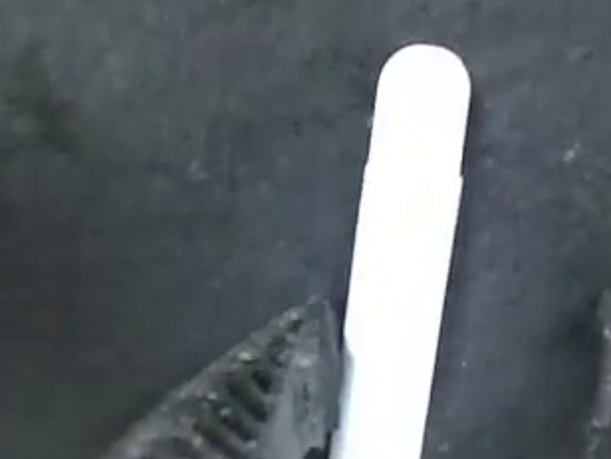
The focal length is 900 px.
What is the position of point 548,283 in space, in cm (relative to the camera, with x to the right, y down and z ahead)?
(3.4, 0.8, 12.3)

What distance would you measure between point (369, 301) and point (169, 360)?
30mm

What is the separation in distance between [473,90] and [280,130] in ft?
0.085

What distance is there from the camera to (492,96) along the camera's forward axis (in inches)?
4.61

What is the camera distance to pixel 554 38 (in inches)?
4.52

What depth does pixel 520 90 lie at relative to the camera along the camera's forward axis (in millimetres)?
117

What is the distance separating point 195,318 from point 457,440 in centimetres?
4.1

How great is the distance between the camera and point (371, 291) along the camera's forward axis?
0.118 m

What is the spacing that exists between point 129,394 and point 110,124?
0.038 metres

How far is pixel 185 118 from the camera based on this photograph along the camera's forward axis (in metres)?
0.120

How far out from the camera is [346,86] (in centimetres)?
11.8

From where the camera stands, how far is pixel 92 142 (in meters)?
0.122

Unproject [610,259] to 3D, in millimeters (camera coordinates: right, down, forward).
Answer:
(42, 4, 121)

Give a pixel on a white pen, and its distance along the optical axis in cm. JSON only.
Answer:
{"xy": [401, 324], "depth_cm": 11.7}

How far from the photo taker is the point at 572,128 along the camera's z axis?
117 mm
